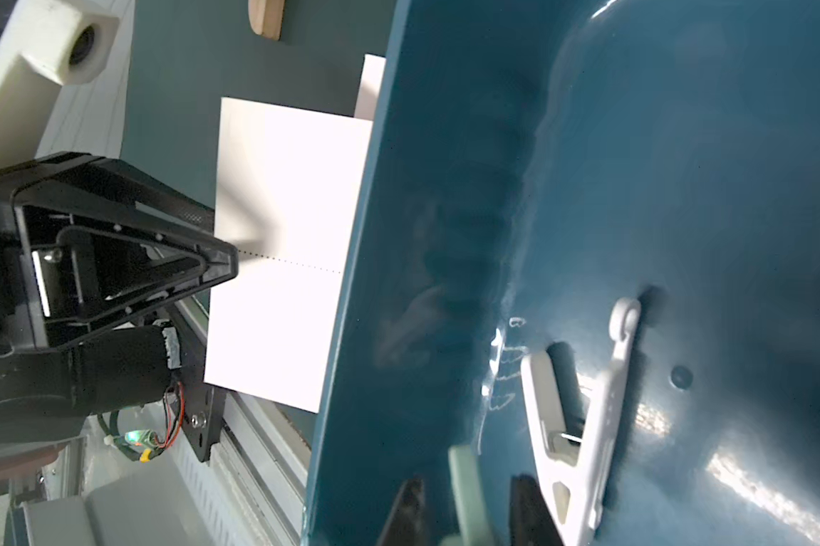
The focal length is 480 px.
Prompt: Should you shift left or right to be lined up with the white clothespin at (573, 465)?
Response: Should be right.

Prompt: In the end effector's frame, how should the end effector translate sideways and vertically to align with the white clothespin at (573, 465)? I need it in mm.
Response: Shift 34 mm to the right and 42 mm down.

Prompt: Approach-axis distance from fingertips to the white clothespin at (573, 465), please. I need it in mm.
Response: I'd say 44 mm.

